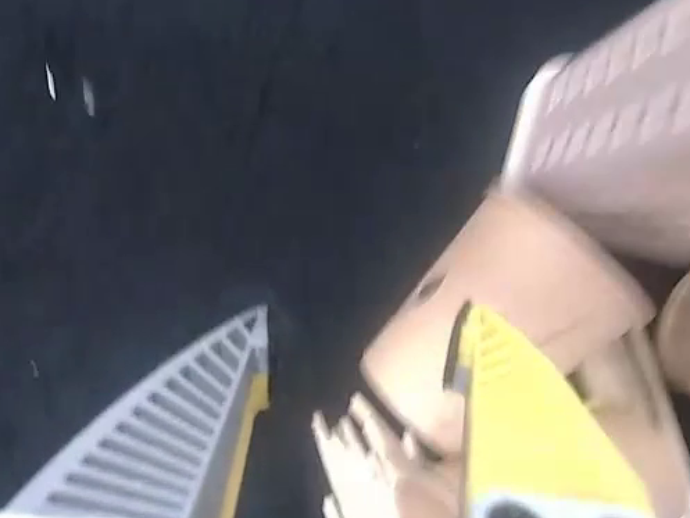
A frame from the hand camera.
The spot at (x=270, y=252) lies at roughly 26 cm from the camera.
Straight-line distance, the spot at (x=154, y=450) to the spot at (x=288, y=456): 18 cm.
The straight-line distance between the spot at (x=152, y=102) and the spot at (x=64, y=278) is 8 cm.
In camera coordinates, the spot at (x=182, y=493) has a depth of 8 cm.
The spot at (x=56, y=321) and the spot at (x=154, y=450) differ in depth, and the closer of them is the spot at (x=154, y=450).
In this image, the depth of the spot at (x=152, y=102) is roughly 25 cm.
